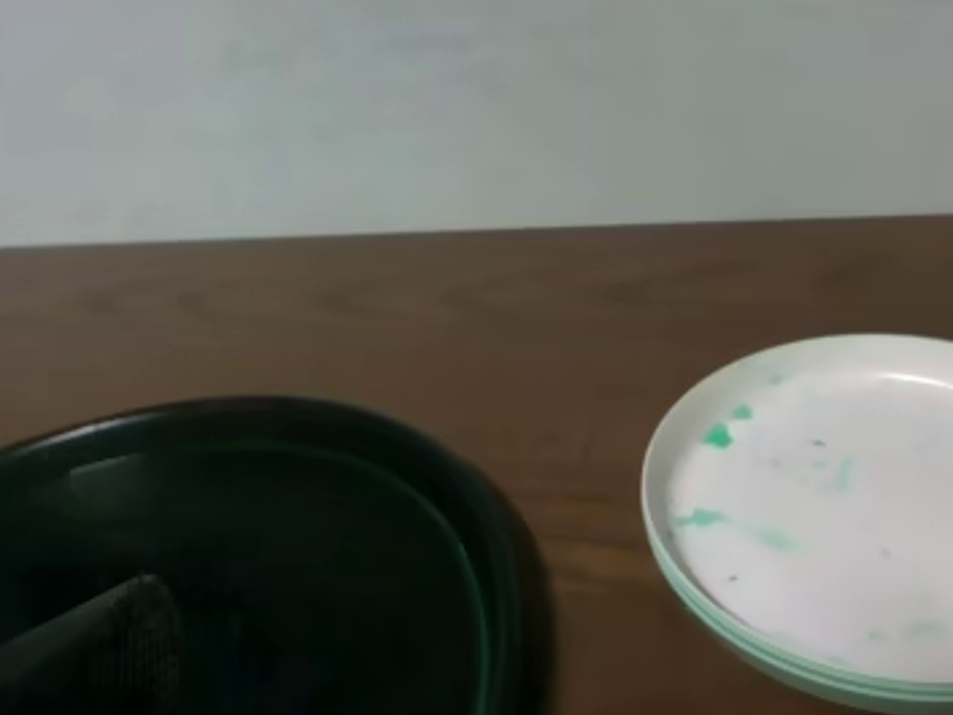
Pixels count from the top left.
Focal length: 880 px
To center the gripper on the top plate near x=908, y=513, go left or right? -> right
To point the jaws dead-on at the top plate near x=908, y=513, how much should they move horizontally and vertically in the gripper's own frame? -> 113 mm to the right and 126 mm down
